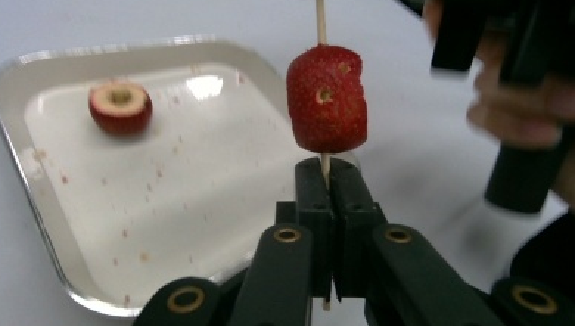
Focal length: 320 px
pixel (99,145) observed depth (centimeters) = 16.2
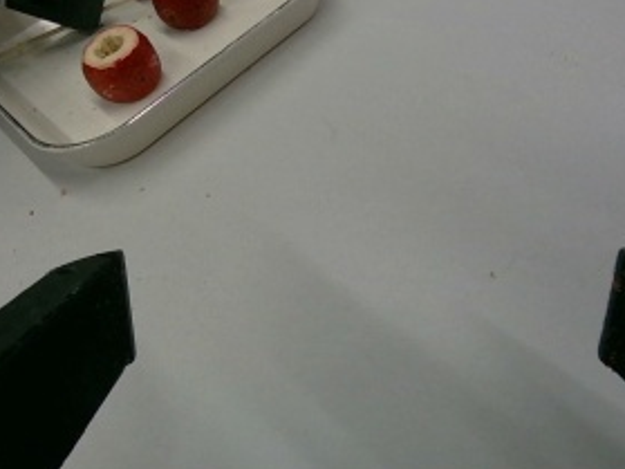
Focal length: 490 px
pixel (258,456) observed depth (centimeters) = 12.1
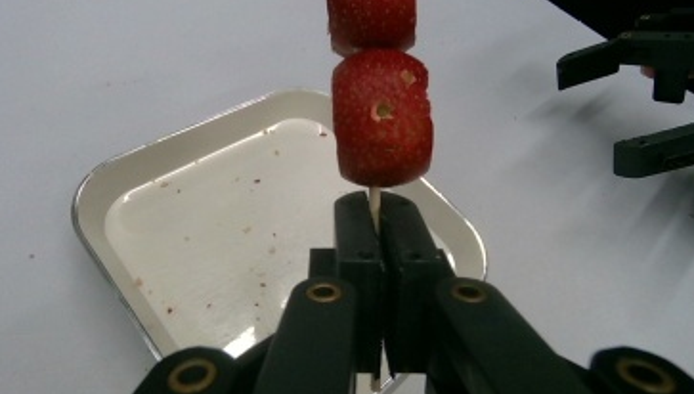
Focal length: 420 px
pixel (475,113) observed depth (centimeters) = 30.0
